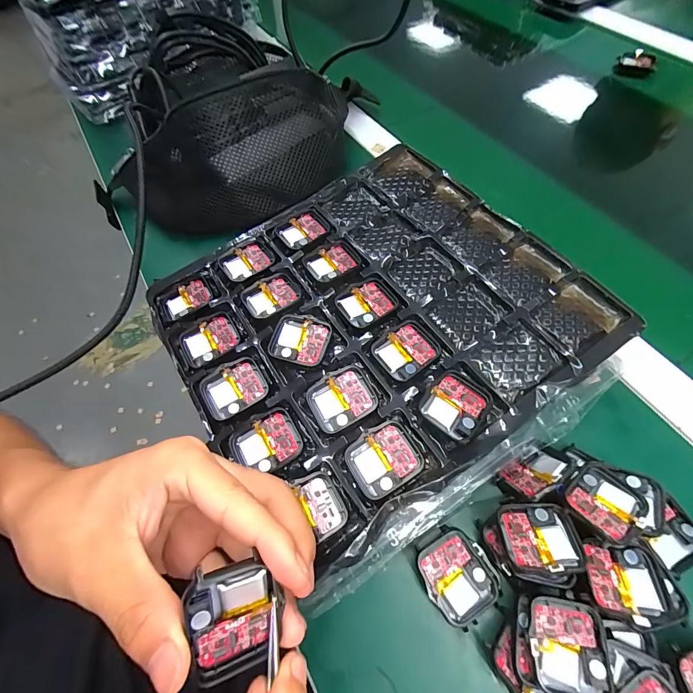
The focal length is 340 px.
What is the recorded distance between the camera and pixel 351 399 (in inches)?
9.13

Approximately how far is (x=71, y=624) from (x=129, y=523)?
9.19 inches

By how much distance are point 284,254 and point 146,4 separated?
401 mm

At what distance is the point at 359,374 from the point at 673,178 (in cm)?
107.8

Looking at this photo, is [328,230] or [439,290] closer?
[439,290]

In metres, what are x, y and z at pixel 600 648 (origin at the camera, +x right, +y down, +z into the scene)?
(0.134, 0.159, 0.182)

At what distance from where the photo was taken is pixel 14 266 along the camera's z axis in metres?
1.24

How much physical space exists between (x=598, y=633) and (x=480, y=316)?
7.63 inches

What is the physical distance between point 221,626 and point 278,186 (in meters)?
0.35

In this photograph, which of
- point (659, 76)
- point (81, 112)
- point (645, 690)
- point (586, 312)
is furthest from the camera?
point (659, 76)

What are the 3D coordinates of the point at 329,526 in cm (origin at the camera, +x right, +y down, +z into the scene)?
(-1.0, 10.4, 19.8)

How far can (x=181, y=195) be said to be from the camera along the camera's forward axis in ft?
1.16

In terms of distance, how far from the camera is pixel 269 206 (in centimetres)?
35.7

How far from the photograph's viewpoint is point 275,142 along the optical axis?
343 mm

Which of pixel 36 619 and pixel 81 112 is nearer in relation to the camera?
pixel 36 619

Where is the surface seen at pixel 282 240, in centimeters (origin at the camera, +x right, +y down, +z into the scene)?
(-5.5, -9.0, 29.5)

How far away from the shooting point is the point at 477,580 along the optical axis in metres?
0.21

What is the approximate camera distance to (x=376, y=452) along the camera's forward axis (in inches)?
8.57

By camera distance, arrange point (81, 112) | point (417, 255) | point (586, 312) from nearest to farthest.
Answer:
1. point (586, 312)
2. point (417, 255)
3. point (81, 112)

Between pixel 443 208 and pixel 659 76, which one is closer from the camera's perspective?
pixel 443 208

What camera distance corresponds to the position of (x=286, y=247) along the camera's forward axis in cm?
29.1

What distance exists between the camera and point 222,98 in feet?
1.02

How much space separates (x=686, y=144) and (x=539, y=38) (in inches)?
17.41
